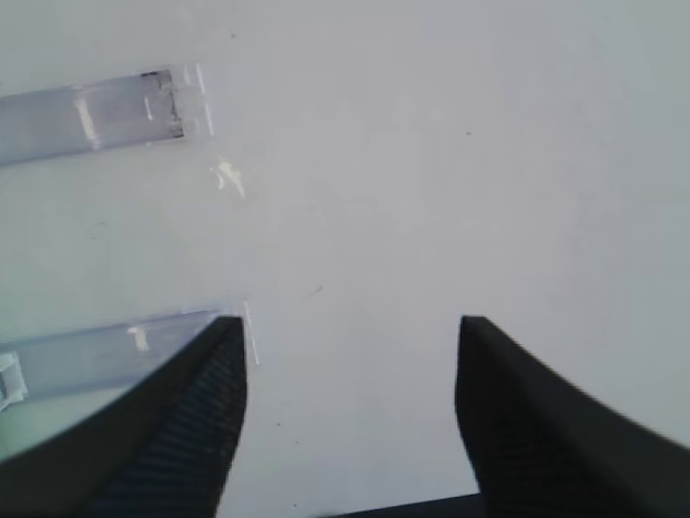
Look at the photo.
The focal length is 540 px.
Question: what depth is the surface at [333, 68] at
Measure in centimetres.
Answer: The camera sees the surface at [333, 68] at a depth of 27.7 centimetres.

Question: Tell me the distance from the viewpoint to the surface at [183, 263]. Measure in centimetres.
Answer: The camera is separated from the surface at [183, 263] by 29.4 centimetres.

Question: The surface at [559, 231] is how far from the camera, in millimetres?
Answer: The camera sees the surface at [559, 231] at a depth of 296 millimetres.

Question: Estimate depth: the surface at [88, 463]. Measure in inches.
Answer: The surface at [88, 463] lies at roughly 2.6 inches from the camera.

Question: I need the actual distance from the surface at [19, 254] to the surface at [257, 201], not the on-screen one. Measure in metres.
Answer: The real-world distance between the surface at [19, 254] and the surface at [257, 201] is approximately 0.129 metres.

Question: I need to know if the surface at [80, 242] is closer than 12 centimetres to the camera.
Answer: No.

